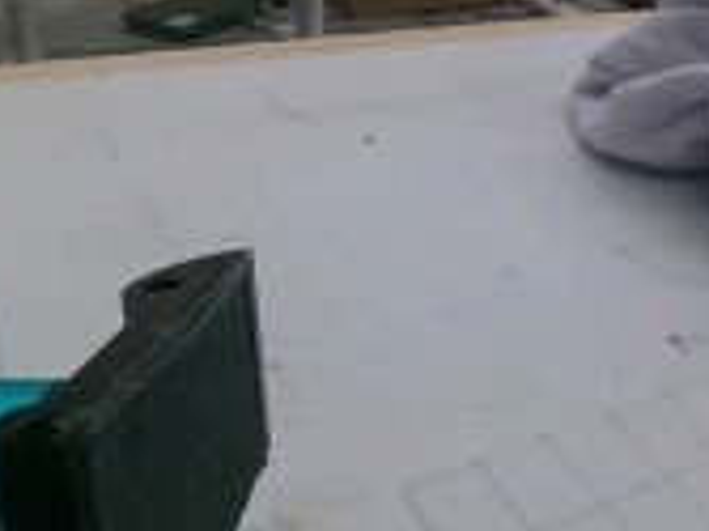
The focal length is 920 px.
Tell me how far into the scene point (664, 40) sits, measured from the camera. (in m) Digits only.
0.360
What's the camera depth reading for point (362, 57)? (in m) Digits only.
0.440
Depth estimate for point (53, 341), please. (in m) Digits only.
0.253
